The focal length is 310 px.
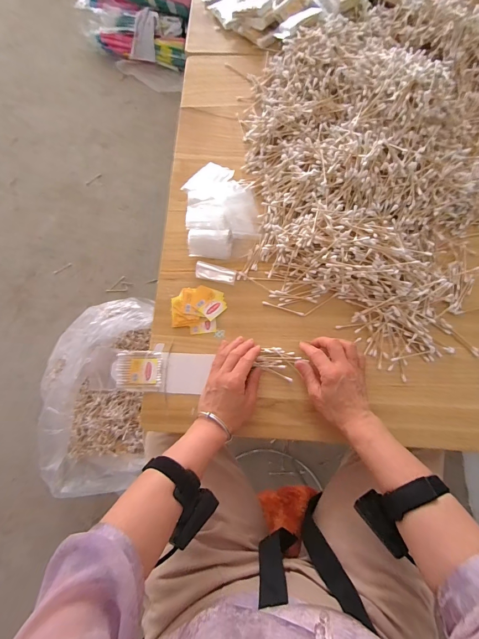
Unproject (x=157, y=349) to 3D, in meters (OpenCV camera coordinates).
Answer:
(-0.128, 0.047, 0.489)

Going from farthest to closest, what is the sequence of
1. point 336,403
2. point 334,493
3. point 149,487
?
point 334,493 > point 336,403 > point 149,487

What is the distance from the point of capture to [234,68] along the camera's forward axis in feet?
2.050

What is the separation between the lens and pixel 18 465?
1.040 metres

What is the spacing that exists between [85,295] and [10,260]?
16.23 inches

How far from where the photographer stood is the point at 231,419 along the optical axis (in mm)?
422

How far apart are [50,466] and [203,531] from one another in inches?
23.27

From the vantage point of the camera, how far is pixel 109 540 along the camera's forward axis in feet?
0.933

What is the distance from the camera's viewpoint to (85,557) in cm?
27.2

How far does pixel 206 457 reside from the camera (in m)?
0.391

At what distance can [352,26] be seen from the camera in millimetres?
566

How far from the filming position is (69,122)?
130.2 cm

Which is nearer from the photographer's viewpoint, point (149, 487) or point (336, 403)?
point (149, 487)

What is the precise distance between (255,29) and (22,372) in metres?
1.167

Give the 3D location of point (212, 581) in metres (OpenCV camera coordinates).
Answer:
(-0.033, 0.315, 0.374)

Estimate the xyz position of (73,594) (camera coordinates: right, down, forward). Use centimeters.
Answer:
(-13.4, 22.3, 25.1)

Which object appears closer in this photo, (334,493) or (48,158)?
(334,493)

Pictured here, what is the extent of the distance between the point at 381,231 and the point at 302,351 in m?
0.217

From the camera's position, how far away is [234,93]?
0.605 m

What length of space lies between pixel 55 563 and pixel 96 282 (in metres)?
0.885

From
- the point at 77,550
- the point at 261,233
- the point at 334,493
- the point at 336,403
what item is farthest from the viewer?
the point at 261,233

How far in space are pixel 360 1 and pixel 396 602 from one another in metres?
0.952

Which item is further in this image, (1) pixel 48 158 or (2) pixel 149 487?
(1) pixel 48 158
